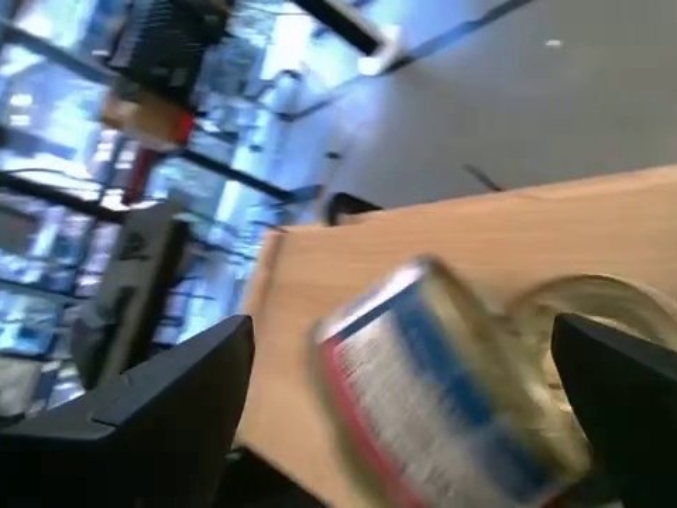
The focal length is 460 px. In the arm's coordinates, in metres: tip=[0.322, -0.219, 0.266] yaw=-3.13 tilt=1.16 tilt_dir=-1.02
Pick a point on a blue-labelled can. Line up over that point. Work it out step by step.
Blue-labelled can: pixel (449, 381)
Where the gripper would land: (631, 406)
Error right in the image ≈ -0.021 m
Error up in the image ≈ 0.000 m
Image right, in the arm's axes = (cos(yaw), sin(yaw)) = (cos(-3.13), sin(-3.13)) = (-1.000, -0.012)
Image up, in the arm's axes = (-sin(yaw), cos(yaw)) = (0.012, -1.000)
Move = error right * image right + error up * image up = -0.021 * (-1.000, -0.012) + 0.000 * (0.012, -1.000) = (0.021, 0.000) m
Goal = tip + move = (0.322, -0.219) + (0.021, 0.000) = (0.343, -0.219) m
Length of the move = sqrt(0.021^2 + 0.000^2) = 0.021 m
Lined up before the move (within 0.02 m)? 0.021 >= 0.02, so no
